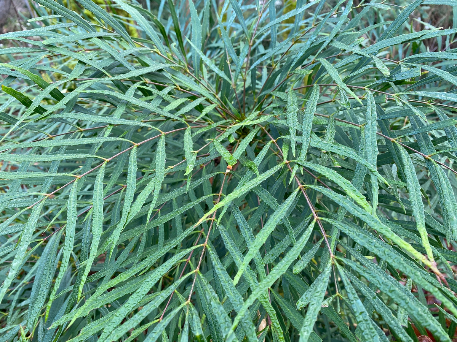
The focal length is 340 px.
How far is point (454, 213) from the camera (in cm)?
25.2
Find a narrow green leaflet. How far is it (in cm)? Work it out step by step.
Pixel: (372, 146)
Opposite edges: (368, 90), (374, 214)
Apparent span = sqrt((374 - 368)**2 + (214 - 90)**2) = 124 px
Physical span ~ 9.5 cm
Distance from the camera = focal length * physical span / apparent span = 340 * 9.5 / 124 = 26.0 cm
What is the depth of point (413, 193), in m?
0.26
